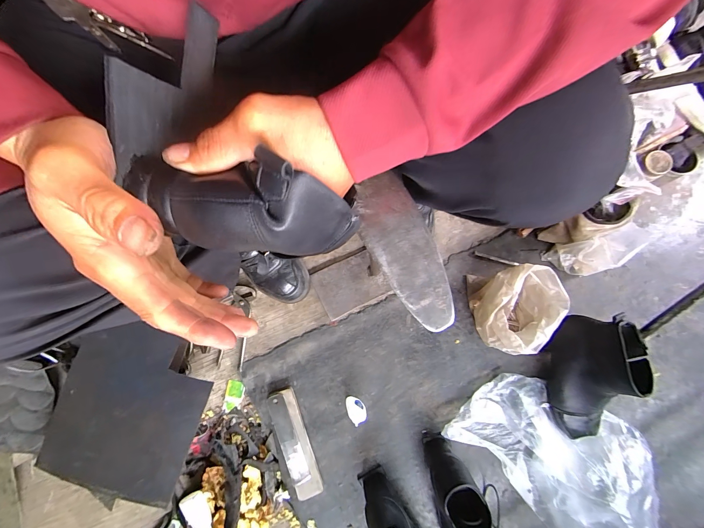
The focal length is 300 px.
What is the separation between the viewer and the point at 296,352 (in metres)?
0.581

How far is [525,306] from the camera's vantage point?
563mm

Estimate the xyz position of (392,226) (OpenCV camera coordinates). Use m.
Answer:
(0.035, -0.032, 0.258)

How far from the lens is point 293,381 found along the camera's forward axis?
565 millimetres

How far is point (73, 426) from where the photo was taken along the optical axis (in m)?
0.460

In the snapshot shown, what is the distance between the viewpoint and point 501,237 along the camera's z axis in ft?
1.973

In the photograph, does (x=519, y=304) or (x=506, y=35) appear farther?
(x=519, y=304)

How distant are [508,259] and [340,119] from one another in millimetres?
526

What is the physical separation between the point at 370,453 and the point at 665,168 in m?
0.747

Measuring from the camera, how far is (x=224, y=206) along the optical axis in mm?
170

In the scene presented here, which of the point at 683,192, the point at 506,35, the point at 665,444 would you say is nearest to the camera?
the point at 506,35

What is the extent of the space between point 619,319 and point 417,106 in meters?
0.490

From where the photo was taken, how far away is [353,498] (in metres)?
0.526

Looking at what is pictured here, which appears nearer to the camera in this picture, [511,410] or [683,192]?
[511,410]

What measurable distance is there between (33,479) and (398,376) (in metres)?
0.670

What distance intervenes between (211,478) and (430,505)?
14.99 inches

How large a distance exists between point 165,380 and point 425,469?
47.0 cm

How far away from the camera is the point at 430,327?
10.19 inches

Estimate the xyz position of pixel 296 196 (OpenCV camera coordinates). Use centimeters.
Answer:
(-3.0, -3.7, 16.5)

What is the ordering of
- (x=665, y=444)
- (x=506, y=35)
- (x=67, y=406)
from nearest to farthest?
(x=506, y=35) < (x=67, y=406) < (x=665, y=444)

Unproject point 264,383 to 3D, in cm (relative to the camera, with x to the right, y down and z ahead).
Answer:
(-16.3, 22.4, 56.8)

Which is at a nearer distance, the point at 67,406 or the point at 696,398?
the point at 67,406

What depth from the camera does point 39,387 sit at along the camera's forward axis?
503 millimetres
